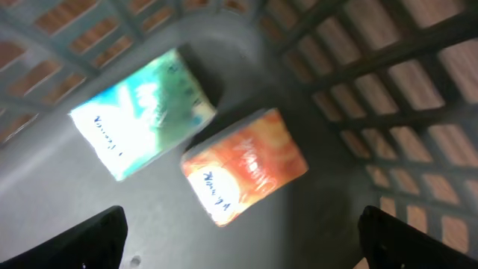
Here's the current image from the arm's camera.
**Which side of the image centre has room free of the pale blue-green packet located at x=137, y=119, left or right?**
right

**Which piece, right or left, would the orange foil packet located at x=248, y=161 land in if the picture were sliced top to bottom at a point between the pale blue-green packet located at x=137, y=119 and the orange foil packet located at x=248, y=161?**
right

